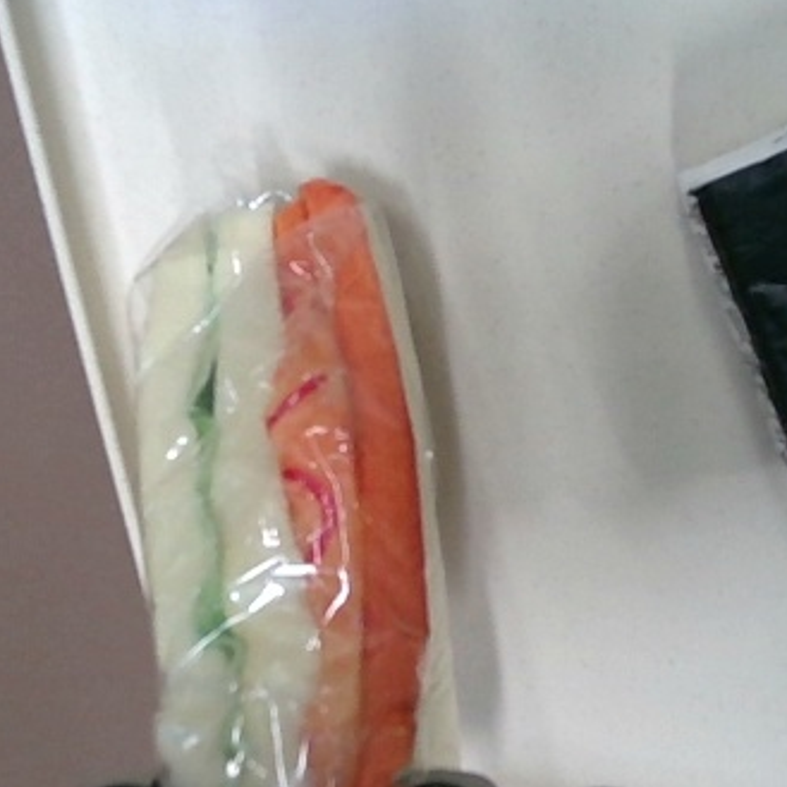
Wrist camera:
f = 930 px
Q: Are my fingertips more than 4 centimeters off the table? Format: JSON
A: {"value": true}
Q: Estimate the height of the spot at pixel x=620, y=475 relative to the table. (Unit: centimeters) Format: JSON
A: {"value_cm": 0.0}
